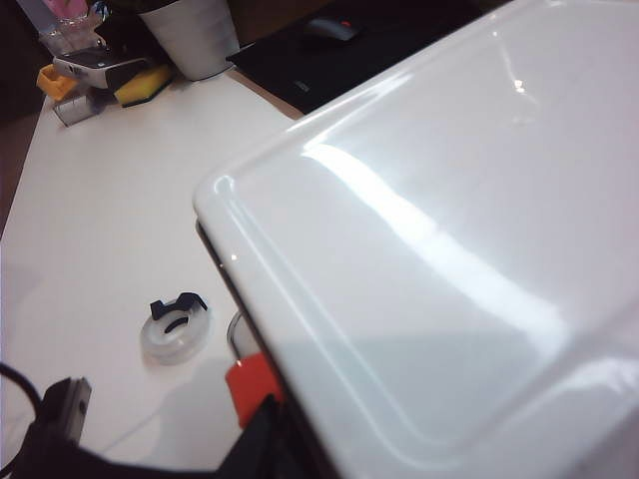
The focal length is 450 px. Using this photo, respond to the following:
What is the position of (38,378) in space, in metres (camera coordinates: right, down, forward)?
(-0.224, 0.110, 0.357)

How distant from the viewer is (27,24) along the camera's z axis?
80.25 inches

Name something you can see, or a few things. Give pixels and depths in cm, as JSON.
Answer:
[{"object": "tabletop", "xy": [101, 230], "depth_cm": 51.6}]

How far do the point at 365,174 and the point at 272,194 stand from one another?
0.028 m

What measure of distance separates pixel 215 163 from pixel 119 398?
0.314 meters

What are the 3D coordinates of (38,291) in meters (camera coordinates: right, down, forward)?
(-0.287, 0.054, 0.457)

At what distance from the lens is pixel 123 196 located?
1.866ft

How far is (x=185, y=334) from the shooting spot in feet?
1.096

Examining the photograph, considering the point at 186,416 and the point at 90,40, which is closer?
the point at 186,416

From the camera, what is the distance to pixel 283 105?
624 millimetres

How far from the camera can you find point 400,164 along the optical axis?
0.409ft

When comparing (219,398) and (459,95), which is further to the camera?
(219,398)

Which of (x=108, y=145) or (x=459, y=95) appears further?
(x=108, y=145)

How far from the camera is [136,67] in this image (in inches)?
37.05

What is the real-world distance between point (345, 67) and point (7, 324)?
47.6cm

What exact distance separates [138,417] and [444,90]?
0.272 meters

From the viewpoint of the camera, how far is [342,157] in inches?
5.30

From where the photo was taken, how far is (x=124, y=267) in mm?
440
